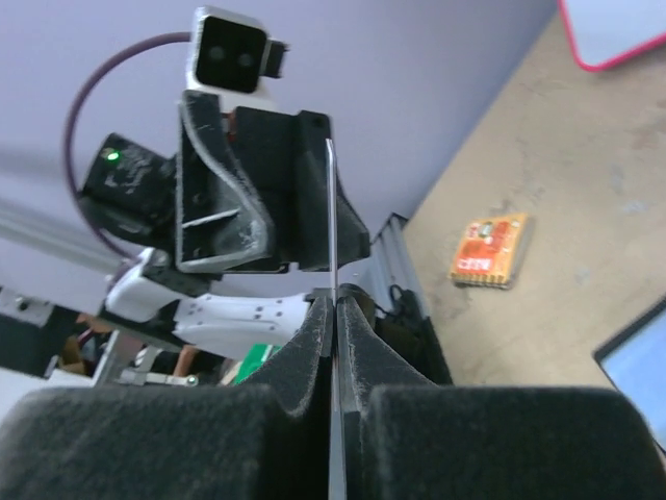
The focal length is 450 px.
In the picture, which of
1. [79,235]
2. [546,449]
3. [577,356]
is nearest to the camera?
[546,449]

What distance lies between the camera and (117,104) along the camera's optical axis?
2.151ft

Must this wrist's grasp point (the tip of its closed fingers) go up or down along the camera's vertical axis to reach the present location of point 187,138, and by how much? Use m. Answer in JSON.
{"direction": "up", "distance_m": 0.079}

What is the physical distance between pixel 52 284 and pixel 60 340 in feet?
0.939

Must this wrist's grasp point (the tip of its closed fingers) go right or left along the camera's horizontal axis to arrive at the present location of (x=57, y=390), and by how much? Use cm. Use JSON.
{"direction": "left", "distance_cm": 2.2}

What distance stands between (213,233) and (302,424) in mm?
207

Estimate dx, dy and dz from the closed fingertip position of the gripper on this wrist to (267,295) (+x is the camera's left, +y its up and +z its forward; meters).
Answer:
(0.125, -0.069, 0.718)

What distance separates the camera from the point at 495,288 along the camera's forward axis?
488 mm

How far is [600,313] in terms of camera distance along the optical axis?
1.178ft

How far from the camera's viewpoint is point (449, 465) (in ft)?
0.100

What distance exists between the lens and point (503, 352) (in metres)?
0.442

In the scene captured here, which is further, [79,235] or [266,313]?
[79,235]

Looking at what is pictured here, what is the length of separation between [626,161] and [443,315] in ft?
0.851

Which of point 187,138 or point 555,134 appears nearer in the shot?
point 187,138

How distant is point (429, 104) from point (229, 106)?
0.469 meters

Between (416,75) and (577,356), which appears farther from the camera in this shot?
(416,75)

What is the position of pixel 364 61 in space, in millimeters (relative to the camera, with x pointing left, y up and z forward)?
(-45, 267, 645)

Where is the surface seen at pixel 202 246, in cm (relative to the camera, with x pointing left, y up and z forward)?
(7.0, 0.2, 24.3)

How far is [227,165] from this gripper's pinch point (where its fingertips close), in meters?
0.110

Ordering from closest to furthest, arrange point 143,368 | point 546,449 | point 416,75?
1. point 546,449
2. point 416,75
3. point 143,368

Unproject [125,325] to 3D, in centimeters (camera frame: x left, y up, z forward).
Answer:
(26.0, -9.5, 56.7)

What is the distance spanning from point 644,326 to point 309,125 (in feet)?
0.905

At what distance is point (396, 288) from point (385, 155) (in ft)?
0.752

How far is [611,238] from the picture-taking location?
0.377 meters

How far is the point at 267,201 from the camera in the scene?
0.899 feet

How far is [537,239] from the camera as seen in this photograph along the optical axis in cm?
45.8

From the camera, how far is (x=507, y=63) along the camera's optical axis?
25.52 inches
